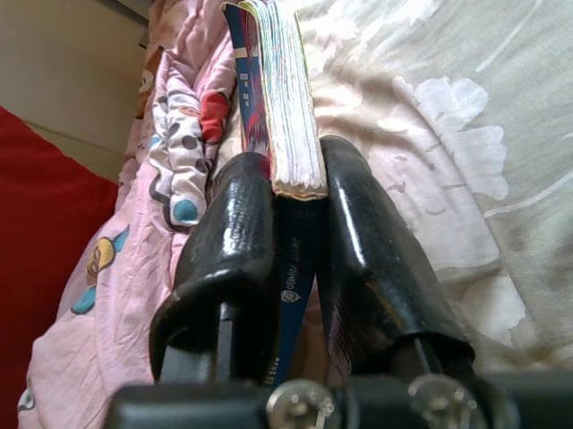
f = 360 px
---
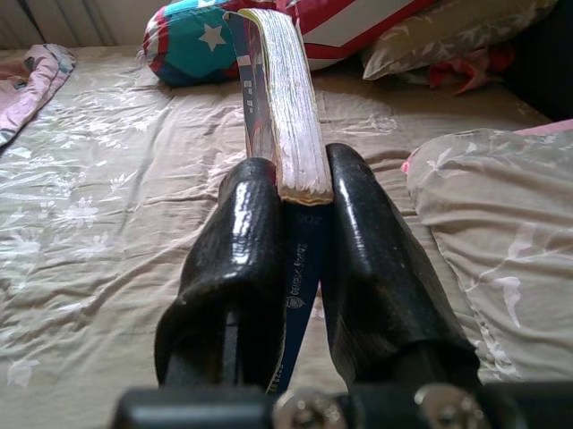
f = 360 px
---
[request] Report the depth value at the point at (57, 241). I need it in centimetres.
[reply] 60.9
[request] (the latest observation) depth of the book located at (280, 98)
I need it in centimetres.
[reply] 9.4
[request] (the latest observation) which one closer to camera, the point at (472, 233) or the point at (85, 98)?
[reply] point at (472, 233)
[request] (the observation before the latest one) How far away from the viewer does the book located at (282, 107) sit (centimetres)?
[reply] 8.6
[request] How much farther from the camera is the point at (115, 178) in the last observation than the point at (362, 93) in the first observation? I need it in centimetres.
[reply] 48.4
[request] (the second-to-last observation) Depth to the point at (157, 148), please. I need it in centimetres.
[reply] 45.2
